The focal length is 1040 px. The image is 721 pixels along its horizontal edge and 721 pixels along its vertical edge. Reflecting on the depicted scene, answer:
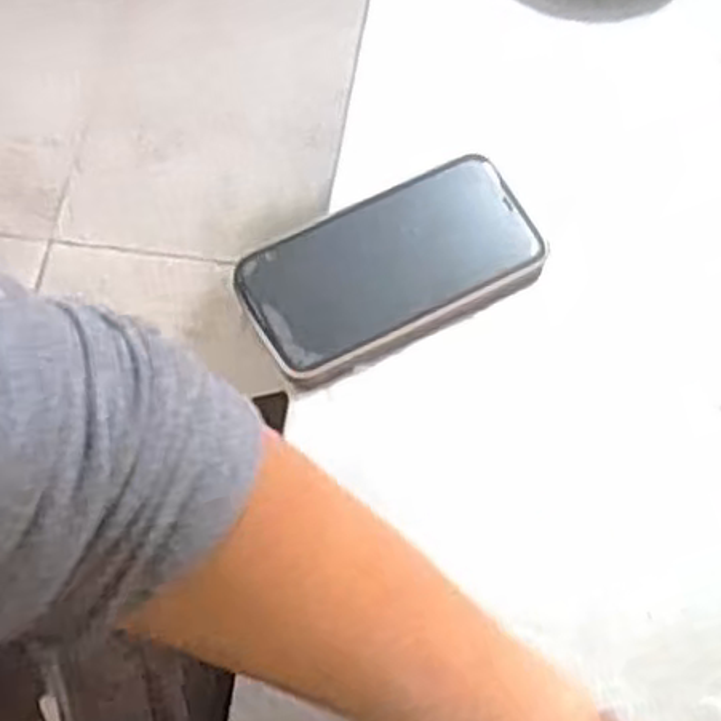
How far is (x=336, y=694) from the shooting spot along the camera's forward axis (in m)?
0.359

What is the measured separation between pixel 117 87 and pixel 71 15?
0.422 feet

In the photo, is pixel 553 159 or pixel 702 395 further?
pixel 553 159

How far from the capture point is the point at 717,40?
59.8cm

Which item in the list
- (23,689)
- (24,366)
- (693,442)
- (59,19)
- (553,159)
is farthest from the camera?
(59,19)

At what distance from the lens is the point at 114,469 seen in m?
0.281

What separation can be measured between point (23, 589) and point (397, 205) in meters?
0.303

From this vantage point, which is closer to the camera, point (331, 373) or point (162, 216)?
point (331, 373)

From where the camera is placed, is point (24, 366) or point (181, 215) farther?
point (181, 215)

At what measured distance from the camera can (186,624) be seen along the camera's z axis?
34.5cm

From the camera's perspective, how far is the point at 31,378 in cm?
26.1

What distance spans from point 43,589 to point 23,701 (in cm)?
13.7

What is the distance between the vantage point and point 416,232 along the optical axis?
51.8cm

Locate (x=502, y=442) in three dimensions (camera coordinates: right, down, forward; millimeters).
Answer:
(70, 39, 506)

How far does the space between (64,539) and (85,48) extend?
60.11 inches

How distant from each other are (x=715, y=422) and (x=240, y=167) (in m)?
1.111

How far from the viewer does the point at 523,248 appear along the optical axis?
51.5 centimetres

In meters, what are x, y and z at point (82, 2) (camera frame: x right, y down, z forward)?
(-0.438, -0.566, 1.632)

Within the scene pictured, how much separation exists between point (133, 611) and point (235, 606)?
3.3 cm

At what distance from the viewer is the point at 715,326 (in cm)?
51.7

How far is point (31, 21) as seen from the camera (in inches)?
64.44

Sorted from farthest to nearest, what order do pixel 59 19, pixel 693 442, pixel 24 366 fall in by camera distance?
1. pixel 59 19
2. pixel 693 442
3. pixel 24 366

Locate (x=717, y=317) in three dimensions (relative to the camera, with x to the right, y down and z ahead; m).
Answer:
(0.181, -0.022, 0.520)
